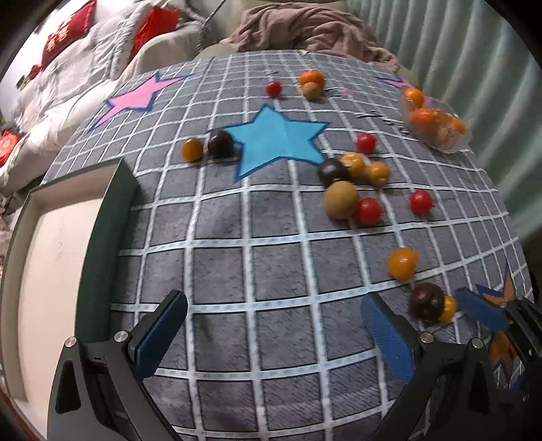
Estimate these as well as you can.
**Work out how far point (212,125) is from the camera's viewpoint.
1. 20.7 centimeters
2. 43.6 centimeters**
1

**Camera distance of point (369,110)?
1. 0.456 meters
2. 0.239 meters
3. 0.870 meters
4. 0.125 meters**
2

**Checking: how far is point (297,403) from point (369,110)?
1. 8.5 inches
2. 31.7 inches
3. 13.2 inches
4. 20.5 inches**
3

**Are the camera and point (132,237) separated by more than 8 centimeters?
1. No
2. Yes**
2

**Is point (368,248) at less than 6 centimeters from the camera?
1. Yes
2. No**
2

